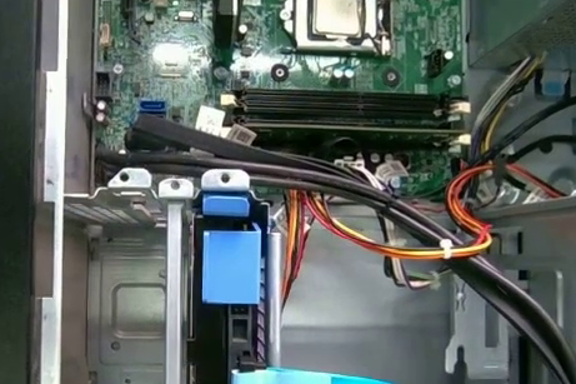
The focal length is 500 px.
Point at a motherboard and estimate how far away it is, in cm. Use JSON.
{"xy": [317, 48], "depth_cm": 32.1}
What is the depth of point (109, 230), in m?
0.327
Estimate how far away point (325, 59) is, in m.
0.325
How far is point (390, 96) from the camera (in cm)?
32.0
